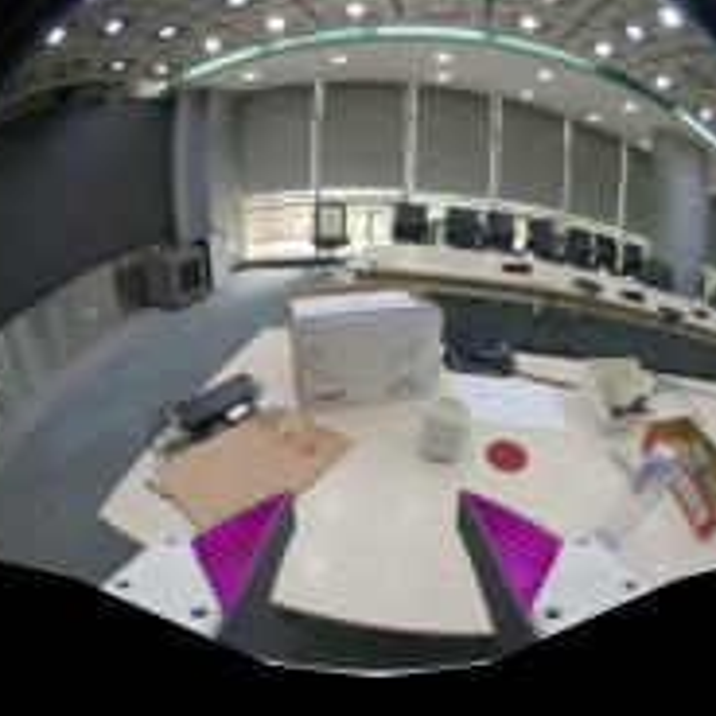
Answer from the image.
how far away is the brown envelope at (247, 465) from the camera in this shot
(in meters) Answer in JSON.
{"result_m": 0.603}
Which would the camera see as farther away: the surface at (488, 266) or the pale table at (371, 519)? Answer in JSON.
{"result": "surface at (488, 266)"}
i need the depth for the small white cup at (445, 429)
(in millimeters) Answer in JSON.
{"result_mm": 577}
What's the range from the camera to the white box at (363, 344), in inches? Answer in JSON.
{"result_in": 27.0}
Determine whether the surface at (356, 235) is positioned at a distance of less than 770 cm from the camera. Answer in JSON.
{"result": true}
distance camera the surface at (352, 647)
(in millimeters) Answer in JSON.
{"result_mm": 846}
